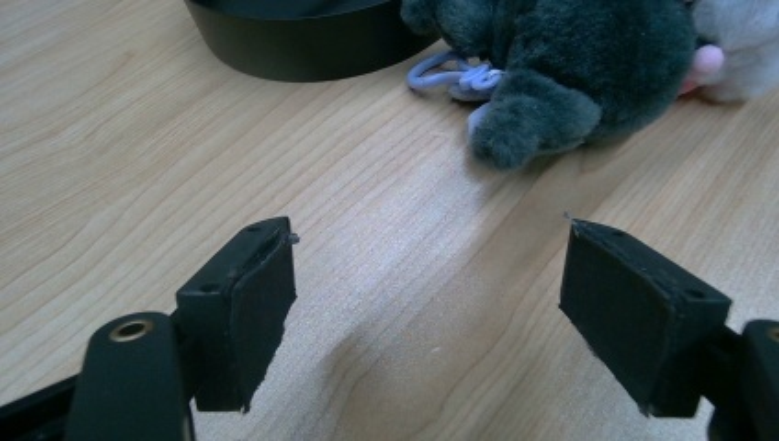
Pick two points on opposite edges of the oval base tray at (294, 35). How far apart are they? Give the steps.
Physical size ≈ 11.3 cm
Edges: (204, 41), (434, 41)
Size in pixels = 434 − 204 = 230 px
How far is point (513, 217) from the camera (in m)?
0.137
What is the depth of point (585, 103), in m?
0.117
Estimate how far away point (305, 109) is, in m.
0.176
